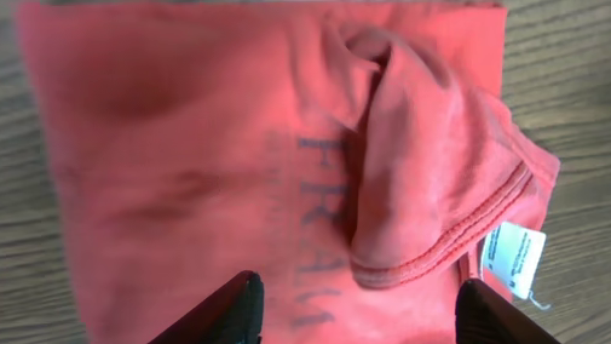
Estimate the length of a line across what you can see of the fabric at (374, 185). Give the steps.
Physical size: about 25.5 cm
Edges: (57, 185), (552, 185)
Size in the image = 552 - 57 = 495 px
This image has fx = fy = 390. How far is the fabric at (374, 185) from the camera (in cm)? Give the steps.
Depth = focal length * physical size / size in the image = 390 * 25.5 / 495 = 20.1 cm
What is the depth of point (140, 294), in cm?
18.9
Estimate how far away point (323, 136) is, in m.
0.19
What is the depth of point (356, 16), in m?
0.19
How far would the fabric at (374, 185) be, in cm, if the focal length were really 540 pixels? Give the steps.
Depth = focal length * physical size / size in the image = 540 * 25.5 / 495 = 27.8 cm
